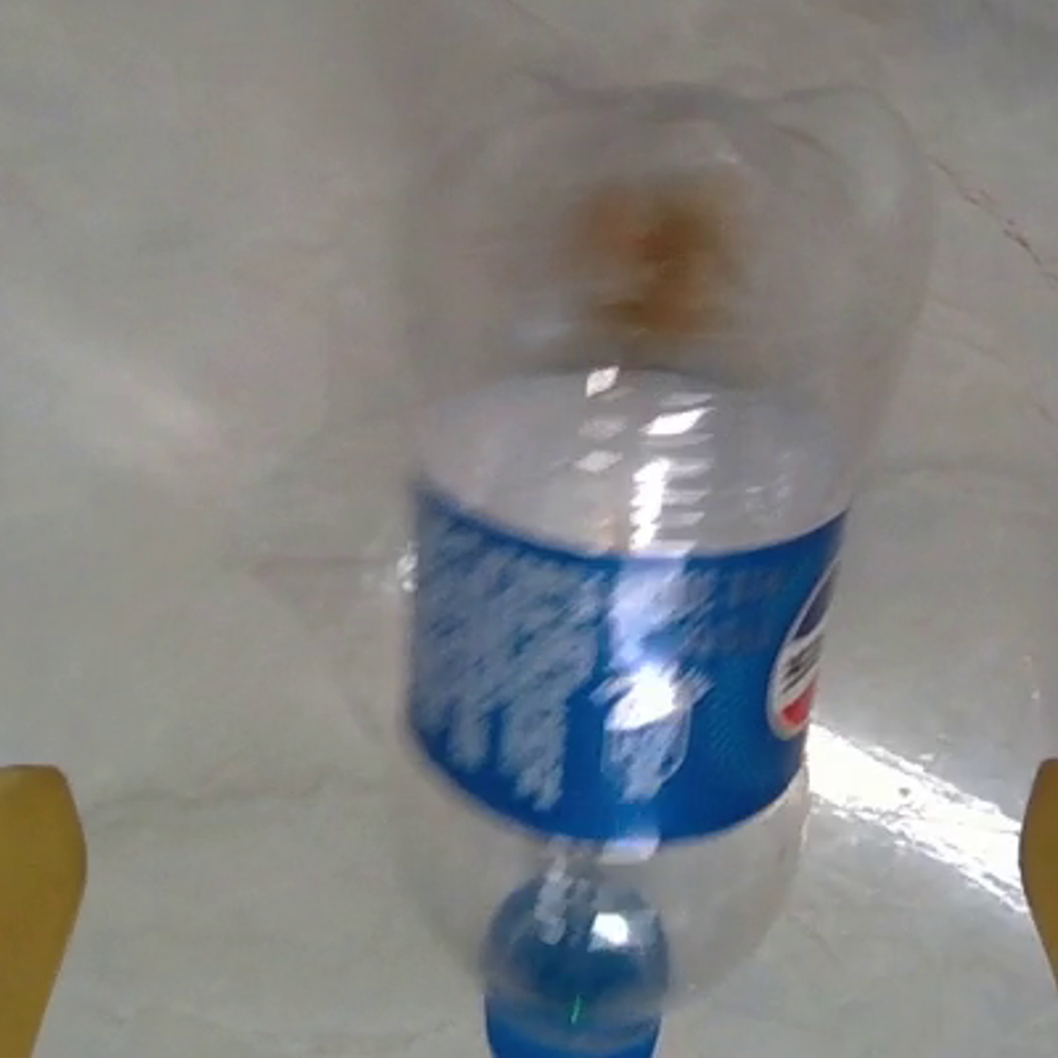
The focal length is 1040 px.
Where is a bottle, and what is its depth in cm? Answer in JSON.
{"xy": [670, 279], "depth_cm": 15.9}
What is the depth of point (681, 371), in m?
0.162
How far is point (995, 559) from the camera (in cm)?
16.6
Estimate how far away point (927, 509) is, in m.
0.165
